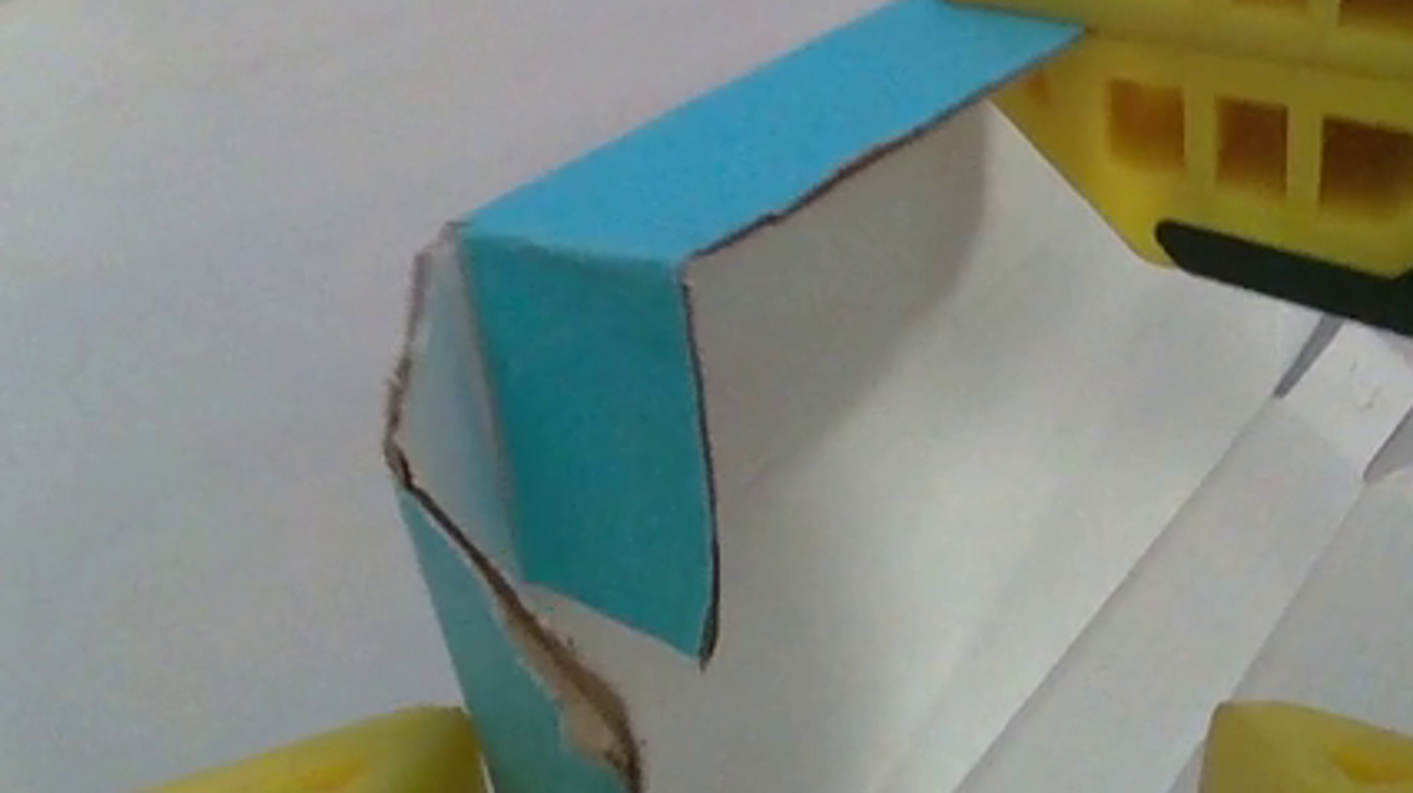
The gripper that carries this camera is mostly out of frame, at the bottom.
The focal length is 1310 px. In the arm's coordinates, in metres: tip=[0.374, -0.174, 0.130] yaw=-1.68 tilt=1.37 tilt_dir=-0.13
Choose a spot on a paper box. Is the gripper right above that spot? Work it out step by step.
Paper box: pixel (588, 353)
Where the gripper would land: below the picture
Offset right in the picture ~ -0.021 m
Offset up in the picture ~ 0.021 m
Picture right, in the arm's axes = (cos(yaw), sin(yaw)) = (cos(-1.68), sin(-1.68)) = (-0.109, -0.994)
Picture up, in the arm's axes = (-sin(yaw), cos(yaw)) = (0.994, -0.109)
Move = offset right * picture right + offset up * picture up = -0.021 * (-0.109, -0.994) + 0.021 * (0.994, -0.109) = (0.023, 0.019) m
New position = tip + move = (0.374, -0.174) + (0.023, 0.019) = (0.397, -0.155) m
Length of the move = sqrt(0.023**2 + 0.019**2) = 0.030 m
Lined up (within 0.02 m)? 0.030 >= 0.02, so no
